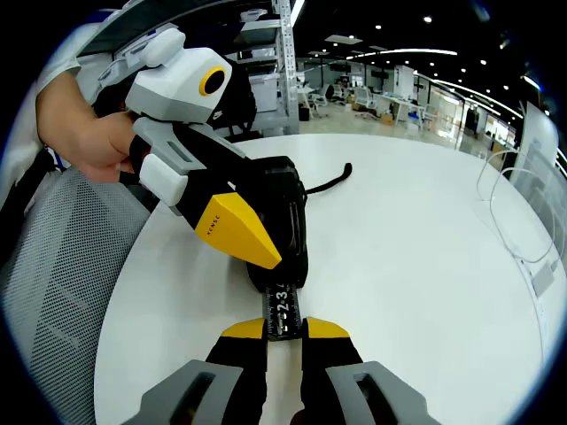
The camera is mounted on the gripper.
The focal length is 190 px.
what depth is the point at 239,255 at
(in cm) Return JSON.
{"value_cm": 10.3}
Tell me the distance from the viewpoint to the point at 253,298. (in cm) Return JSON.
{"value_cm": 14.8}
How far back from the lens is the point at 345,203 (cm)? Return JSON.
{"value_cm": 23.2}
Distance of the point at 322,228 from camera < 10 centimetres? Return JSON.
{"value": false}
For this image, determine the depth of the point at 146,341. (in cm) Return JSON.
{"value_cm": 11.0}
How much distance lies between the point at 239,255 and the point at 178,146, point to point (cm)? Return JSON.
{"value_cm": 8.0}
